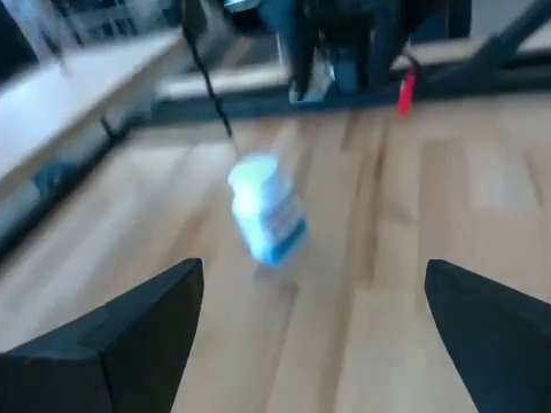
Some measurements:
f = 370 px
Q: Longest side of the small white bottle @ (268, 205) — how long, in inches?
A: I'd put the small white bottle @ (268, 205) at 3.6 inches.
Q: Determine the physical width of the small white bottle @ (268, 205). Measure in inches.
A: Somewhere near 2.1 inches.
